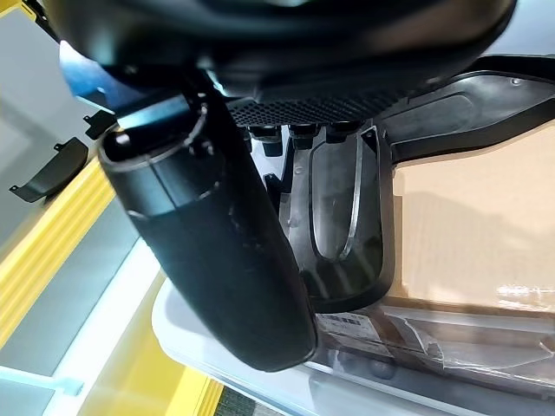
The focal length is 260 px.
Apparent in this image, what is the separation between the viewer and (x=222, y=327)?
0.07 metres

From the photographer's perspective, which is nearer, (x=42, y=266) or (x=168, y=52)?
(x=168, y=52)

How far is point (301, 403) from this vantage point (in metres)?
0.17

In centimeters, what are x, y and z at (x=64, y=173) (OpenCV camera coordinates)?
(-32.1, -6.3, 39.4)

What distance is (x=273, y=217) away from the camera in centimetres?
6.9

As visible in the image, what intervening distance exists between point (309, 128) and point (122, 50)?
0.09 meters

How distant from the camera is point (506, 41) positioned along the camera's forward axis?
284 mm

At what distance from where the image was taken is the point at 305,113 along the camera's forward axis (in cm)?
7.6

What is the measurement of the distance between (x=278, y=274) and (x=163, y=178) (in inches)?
1.45

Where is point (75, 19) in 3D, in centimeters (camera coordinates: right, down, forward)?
(-3.3, -3.2, 4.2)

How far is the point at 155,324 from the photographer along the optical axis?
248 millimetres

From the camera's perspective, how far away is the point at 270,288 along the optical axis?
0.224 feet

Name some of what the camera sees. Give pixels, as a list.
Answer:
- cardboard box (476,217)

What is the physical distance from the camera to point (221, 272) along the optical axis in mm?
62

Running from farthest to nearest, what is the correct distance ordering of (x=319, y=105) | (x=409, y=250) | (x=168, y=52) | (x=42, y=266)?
(x=42, y=266) > (x=409, y=250) > (x=319, y=105) > (x=168, y=52)

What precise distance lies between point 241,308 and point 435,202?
0.24 meters

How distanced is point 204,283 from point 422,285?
208 mm

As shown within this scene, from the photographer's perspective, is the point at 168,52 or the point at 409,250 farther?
the point at 409,250
